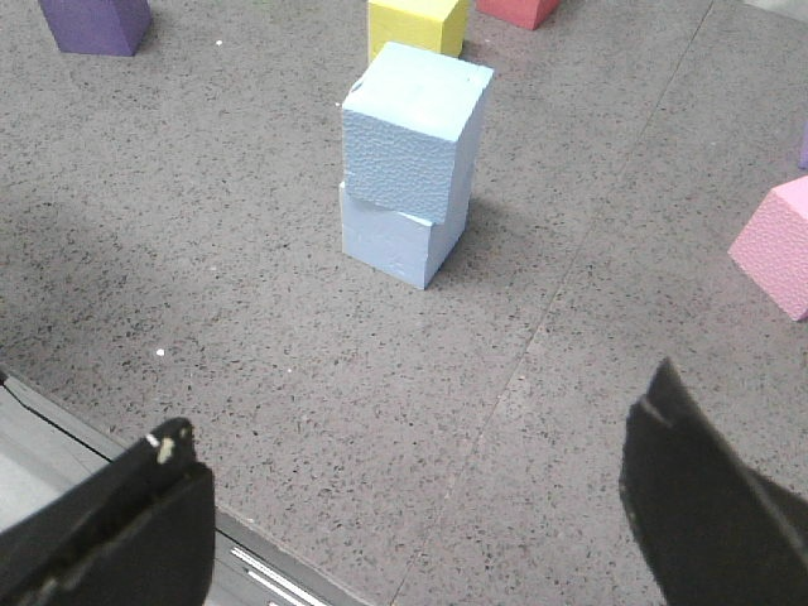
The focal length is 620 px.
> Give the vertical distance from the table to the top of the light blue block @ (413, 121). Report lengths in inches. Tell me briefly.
It reaches 4.7 in.
